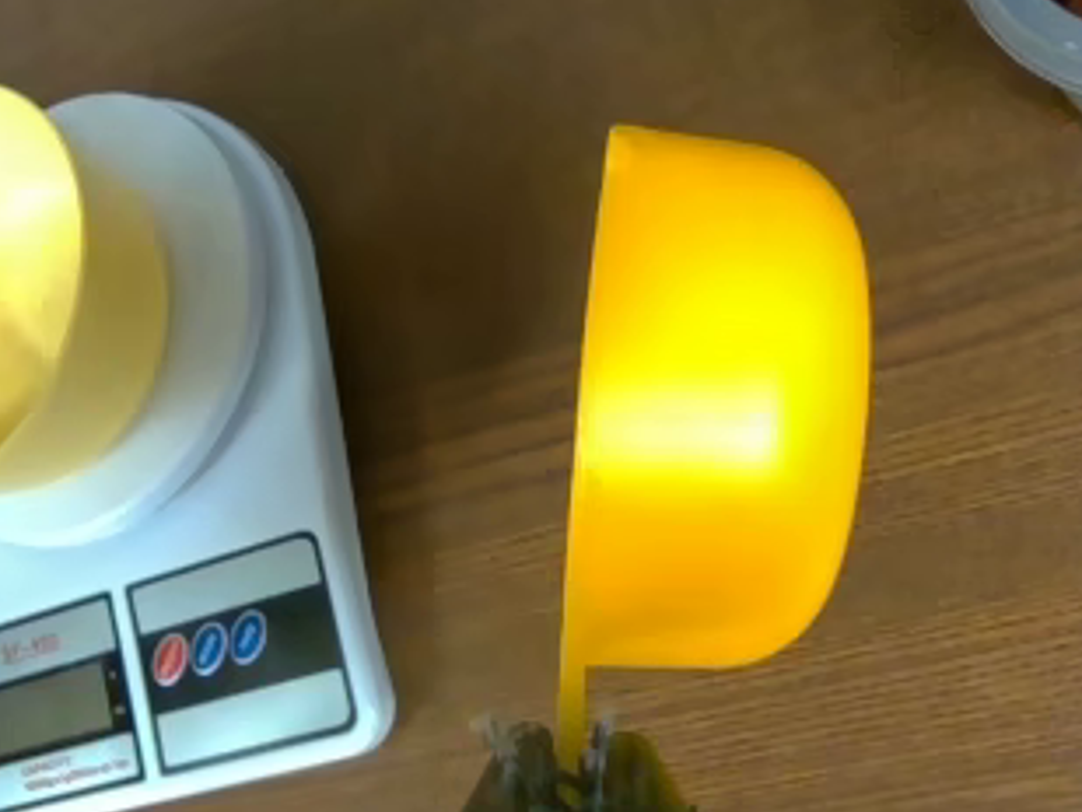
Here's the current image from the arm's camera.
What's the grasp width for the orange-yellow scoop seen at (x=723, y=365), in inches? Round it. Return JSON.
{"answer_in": 1}
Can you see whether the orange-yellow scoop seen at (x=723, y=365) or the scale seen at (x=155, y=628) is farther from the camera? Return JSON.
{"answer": "scale"}
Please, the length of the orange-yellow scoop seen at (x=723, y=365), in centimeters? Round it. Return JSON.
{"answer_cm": 5}
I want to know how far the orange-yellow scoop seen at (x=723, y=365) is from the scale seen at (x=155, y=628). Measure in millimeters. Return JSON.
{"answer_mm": 284}
